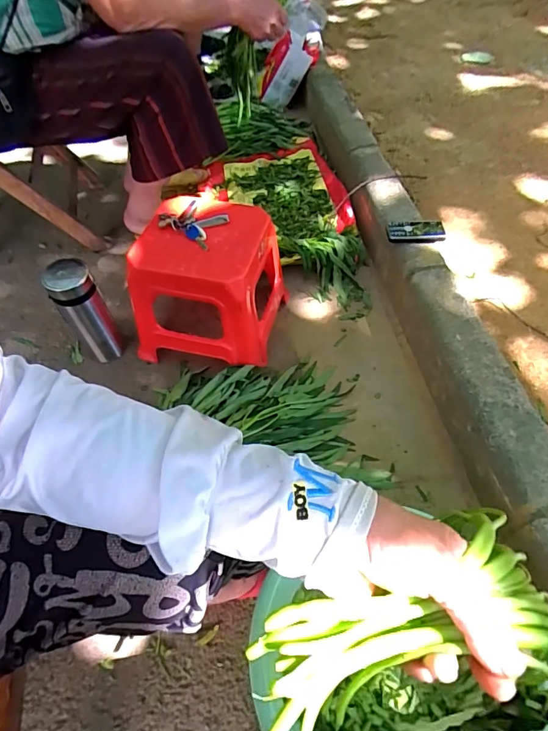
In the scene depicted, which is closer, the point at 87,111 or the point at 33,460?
the point at 33,460

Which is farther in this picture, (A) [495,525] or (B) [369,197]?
(B) [369,197]

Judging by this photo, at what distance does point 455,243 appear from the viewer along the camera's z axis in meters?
1.011

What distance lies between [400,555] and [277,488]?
0.241 feet

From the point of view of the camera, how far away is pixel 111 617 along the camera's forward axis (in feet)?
0.968

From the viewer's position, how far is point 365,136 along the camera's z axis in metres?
1.180

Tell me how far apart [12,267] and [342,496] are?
1142mm

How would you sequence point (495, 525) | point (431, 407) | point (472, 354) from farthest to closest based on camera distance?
point (431, 407) → point (472, 354) → point (495, 525)

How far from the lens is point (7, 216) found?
3.986ft

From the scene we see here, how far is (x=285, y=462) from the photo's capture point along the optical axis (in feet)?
0.814

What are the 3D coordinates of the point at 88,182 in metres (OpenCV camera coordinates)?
(-0.543, -0.535, 1.248)

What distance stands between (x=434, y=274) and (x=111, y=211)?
3.024 ft

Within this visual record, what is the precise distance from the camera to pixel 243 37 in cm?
89.9

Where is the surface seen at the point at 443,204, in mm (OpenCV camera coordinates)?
(442, -419, 1107)

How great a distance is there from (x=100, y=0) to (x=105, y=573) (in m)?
0.892

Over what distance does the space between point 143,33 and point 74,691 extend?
106.7cm

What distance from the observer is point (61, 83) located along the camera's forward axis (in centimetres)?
77.4

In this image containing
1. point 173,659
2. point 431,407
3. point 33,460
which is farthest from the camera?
point 431,407

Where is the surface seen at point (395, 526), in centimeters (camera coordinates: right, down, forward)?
(6.6, 8.8, 23.1)

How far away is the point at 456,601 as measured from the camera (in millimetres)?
219

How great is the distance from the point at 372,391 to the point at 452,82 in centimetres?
132.4

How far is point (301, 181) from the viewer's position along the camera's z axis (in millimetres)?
1242

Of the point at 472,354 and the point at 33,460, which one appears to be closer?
the point at 33,460
